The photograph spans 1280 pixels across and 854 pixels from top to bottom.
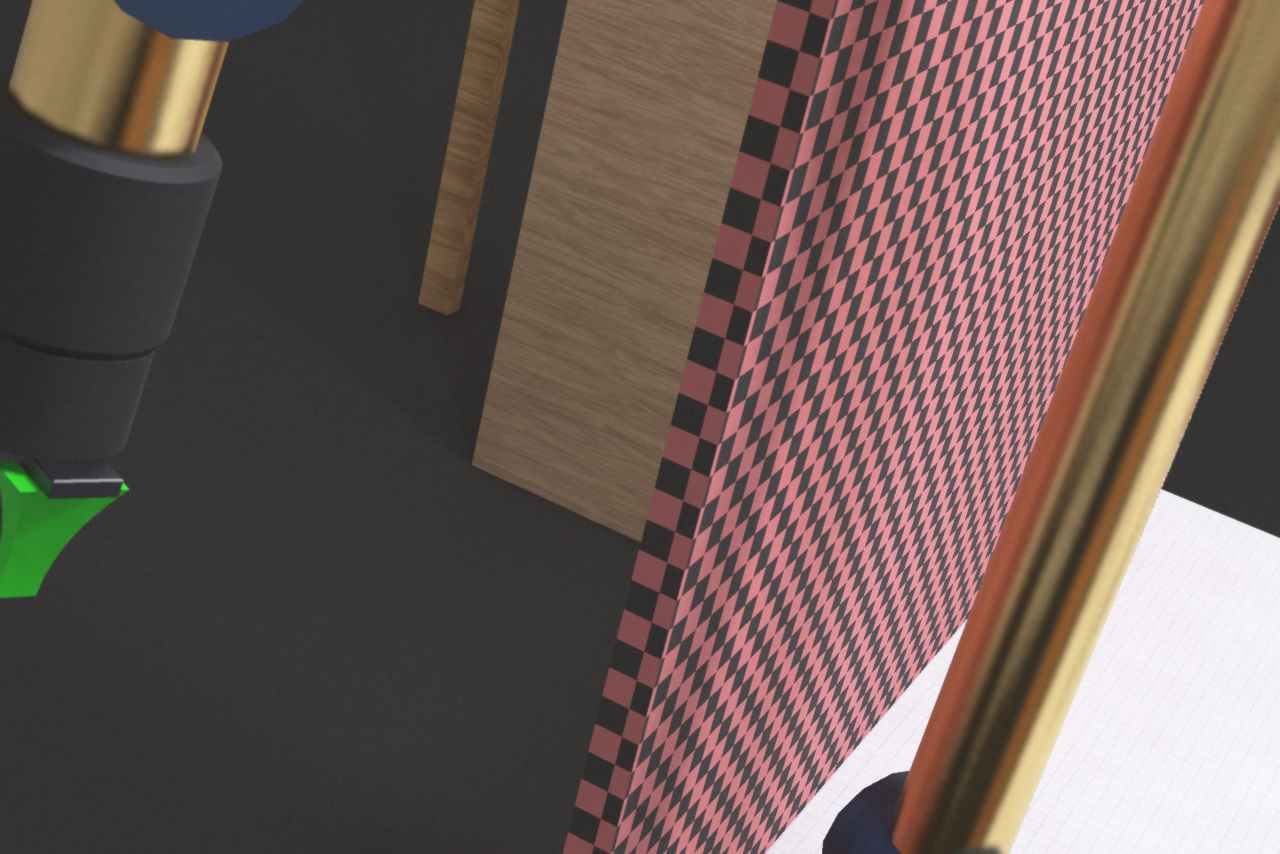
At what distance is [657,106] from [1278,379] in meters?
1.619

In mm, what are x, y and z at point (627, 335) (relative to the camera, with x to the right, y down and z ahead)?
(-15, -111, 2652)

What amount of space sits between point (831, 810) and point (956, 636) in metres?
0.231

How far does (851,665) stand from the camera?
1.150 meters

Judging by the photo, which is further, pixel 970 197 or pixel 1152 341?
pixel 970 197

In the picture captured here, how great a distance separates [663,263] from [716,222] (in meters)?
0.091

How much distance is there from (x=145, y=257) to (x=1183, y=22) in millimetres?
847

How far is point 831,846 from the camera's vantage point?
3.075 feet

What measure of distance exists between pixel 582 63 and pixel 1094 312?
1.808 m

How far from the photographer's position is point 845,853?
93.0cm

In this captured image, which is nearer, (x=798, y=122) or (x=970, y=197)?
(x=798, y=122)

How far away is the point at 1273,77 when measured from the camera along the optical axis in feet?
2.469

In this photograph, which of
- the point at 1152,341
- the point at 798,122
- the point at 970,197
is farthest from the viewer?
the point at 970,197

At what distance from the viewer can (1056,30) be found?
100.6 cm

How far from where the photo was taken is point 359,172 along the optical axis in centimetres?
364.6

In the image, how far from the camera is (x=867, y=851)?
0.919 meters

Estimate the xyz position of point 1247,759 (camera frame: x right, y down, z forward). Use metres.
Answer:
(0.371, 0.203, 1.329)

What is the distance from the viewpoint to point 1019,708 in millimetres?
864

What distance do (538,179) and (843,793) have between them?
1539 mm

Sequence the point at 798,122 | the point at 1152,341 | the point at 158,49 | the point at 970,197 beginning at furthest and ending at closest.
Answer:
the point at 970,197 > the point at 1152,341 > the point at 798,122 > the point at 158,49

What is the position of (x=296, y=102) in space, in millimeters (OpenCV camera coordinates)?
(-611, -577, 3875)

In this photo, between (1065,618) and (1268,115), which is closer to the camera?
(1268,115)

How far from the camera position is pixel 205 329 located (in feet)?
9.878
